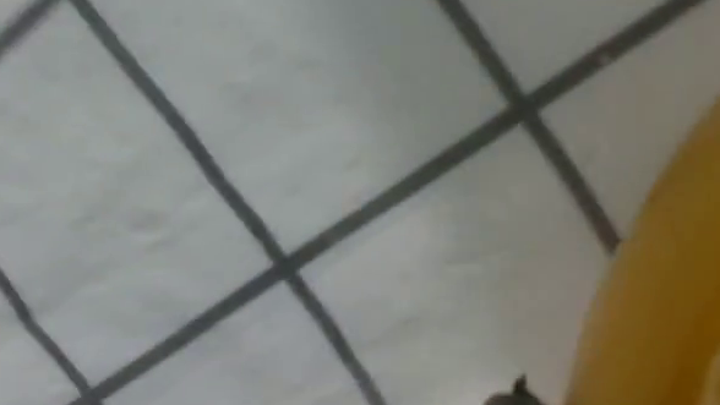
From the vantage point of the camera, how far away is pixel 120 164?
0.18 meters

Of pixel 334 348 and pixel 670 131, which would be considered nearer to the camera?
pixel 670 131

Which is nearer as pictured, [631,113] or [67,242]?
[631,113]

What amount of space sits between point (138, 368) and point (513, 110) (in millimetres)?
78

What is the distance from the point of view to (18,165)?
0.18 metres

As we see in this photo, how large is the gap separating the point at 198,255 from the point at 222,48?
0.115ft

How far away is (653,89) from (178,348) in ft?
0.28

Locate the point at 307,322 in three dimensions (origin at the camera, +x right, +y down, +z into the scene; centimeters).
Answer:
(-0.9, 2.0, 18.1)

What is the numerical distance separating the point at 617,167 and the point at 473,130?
0.02m

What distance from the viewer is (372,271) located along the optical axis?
0.579ft

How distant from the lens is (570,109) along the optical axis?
0.535 ft

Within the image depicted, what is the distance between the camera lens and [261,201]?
6.97 inches

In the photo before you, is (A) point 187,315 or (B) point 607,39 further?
(A) point 187,315

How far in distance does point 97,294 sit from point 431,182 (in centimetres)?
6.2

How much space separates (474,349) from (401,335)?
12 millimetres

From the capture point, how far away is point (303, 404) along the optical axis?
0.609 ft

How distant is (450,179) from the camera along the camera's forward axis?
0.17 m

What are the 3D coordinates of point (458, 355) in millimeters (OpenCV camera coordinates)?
(16, 24, 177)

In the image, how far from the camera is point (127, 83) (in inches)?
6.94

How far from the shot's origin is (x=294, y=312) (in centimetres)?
18.1

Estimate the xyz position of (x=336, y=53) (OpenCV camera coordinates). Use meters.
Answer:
(-0.004, -0.023, 0.168)
